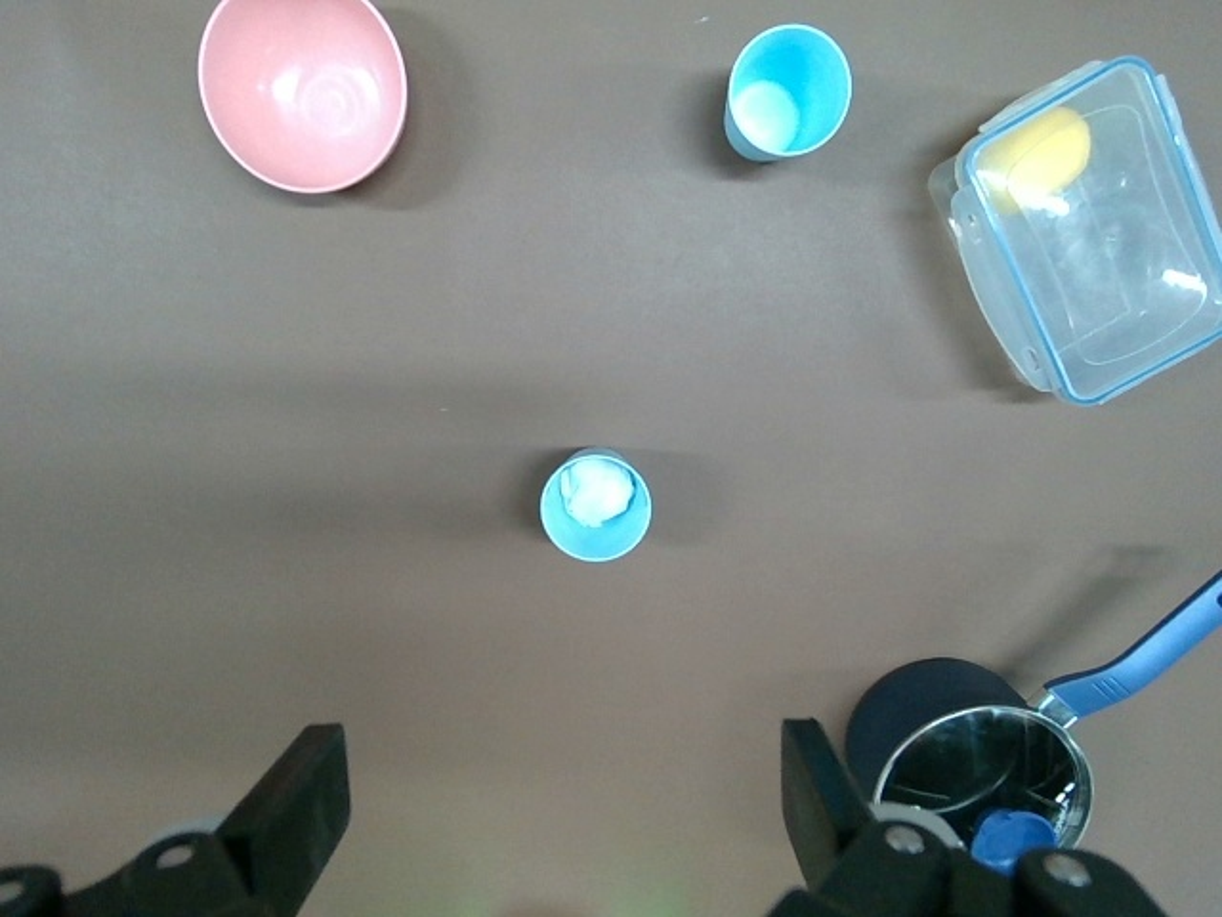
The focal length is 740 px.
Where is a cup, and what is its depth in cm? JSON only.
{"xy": [791, 81], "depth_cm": 51.3}
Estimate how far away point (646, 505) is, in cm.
53.6
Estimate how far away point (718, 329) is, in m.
0.566
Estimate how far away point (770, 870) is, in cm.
67.5
